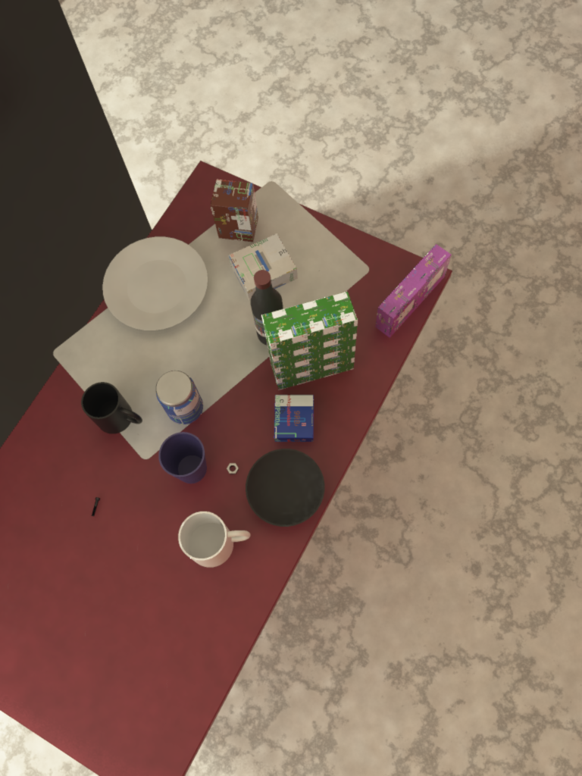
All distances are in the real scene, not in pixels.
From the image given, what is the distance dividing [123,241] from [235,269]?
0.671 metres

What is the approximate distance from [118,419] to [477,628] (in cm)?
117.0

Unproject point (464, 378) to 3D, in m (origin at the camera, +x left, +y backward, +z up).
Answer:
(-0.527, -2.227, 0.029)

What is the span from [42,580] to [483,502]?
124.8 centimetres

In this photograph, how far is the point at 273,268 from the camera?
1.509 meters

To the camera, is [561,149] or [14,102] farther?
[561,149]

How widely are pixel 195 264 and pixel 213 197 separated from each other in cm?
15.0

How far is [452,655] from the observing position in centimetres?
195.5

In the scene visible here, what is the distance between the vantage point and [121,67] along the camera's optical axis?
2717 mm

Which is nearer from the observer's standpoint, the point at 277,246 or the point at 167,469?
the point at 167,469

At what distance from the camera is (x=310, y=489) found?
4.529 ft

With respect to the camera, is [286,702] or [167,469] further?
[286,702]

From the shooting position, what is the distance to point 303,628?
1.997 metres

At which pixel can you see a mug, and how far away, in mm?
[208,539], 1360 mm

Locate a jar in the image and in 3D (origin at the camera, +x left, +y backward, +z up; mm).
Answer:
(179, 397), at (204, -1342, -17)

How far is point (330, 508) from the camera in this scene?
6.916 feet

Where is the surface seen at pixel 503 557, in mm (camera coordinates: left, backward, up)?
(-589, -2038, -470)

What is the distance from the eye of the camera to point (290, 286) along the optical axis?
154.0cm

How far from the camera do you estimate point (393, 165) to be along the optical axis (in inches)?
98.77
